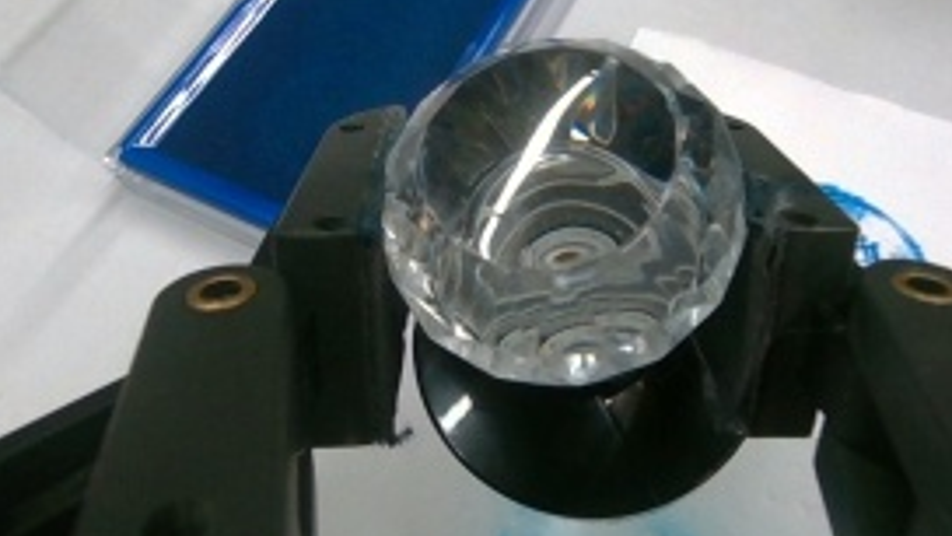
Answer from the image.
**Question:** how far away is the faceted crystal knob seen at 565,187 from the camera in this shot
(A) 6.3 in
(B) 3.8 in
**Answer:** B

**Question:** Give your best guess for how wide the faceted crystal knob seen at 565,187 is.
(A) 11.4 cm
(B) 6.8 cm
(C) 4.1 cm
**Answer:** C

